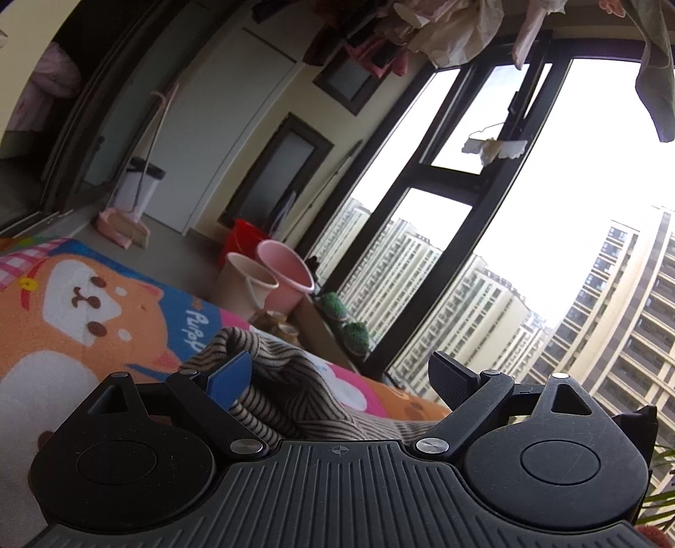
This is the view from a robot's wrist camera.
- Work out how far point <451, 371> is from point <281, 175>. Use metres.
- 2.347 metres
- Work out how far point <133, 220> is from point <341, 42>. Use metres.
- 1.489 metres
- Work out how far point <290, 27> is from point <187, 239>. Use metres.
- 1.743 metres
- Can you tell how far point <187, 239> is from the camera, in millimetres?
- 2066 millimetres
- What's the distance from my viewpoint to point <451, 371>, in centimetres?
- 11.3 centimetres
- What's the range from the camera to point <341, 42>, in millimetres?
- 1384 millimetres
